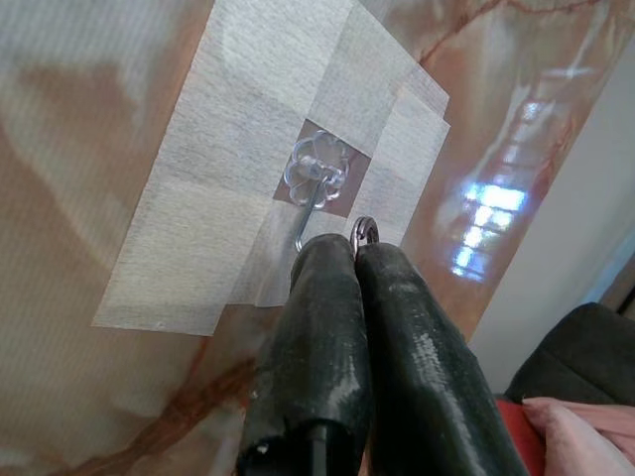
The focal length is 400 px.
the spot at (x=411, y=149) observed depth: 14.9 centimeters
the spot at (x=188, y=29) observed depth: 8.6 centimeters
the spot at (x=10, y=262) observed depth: 8.1 centimeters
